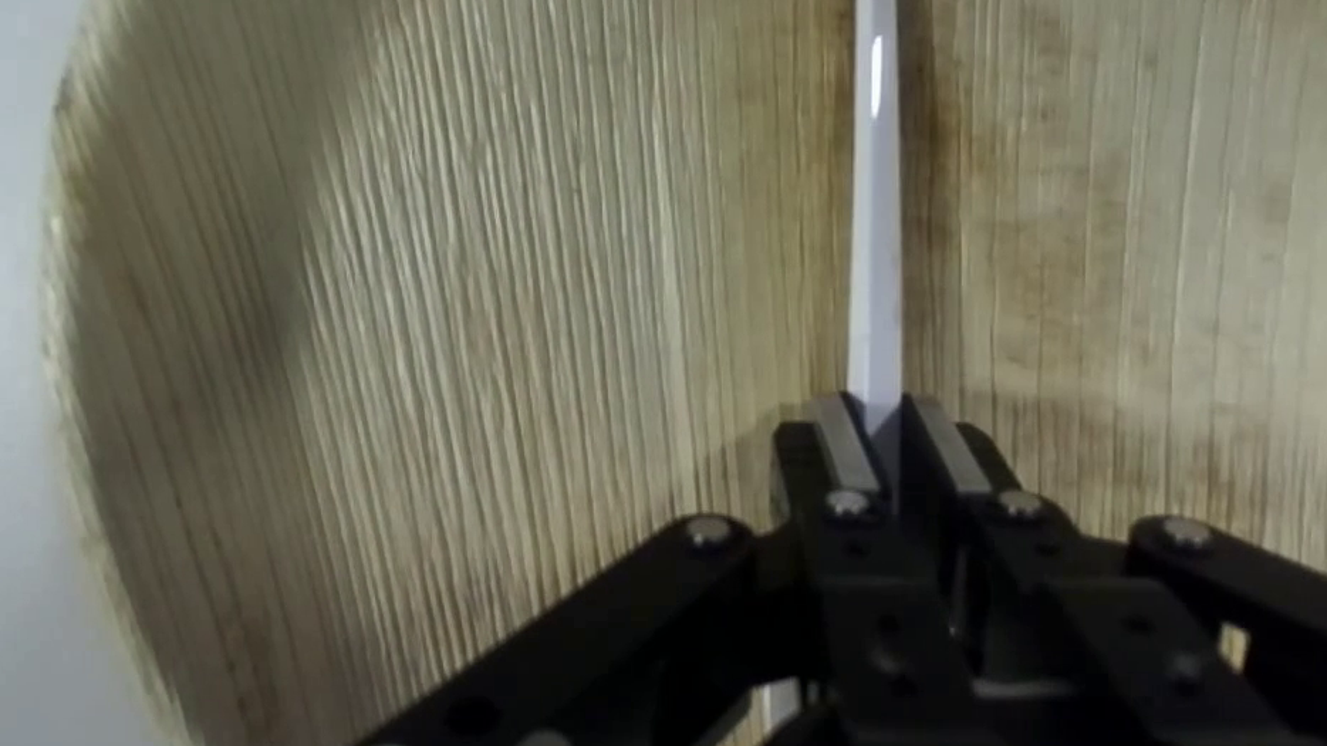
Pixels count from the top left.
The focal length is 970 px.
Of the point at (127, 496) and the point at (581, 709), the point at (127, 496) is lower.
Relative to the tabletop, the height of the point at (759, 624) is 5.0 cm.
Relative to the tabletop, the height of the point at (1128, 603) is 7.0 cm.
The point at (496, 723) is 8.2 cm above the tabletop.
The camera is 16.9 cm above the tabletop.
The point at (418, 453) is 0.0 cm above the tabletop.
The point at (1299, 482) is 0.0 cm above the tabletop.
